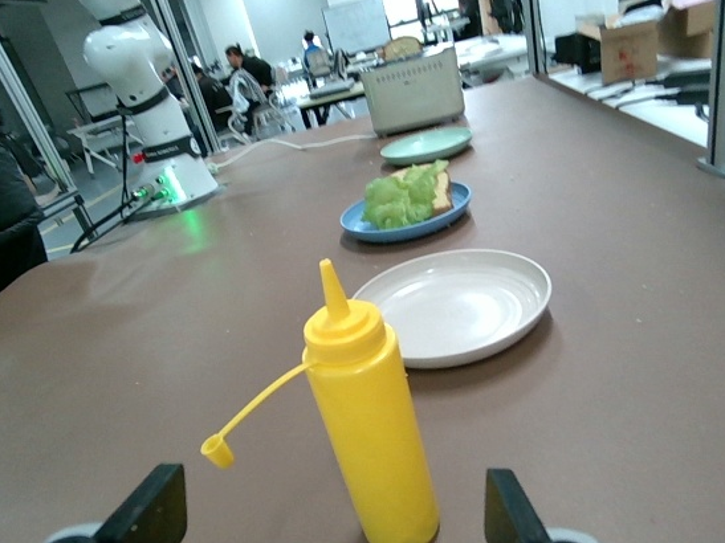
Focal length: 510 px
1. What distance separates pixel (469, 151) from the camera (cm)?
104.4
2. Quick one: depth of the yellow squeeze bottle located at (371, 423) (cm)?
24.1
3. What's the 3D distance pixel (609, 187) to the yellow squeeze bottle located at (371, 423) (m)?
0.599
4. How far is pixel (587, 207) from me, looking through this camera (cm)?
65.8
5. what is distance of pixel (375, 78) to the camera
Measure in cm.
131.7
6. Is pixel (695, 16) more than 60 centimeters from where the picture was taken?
yes
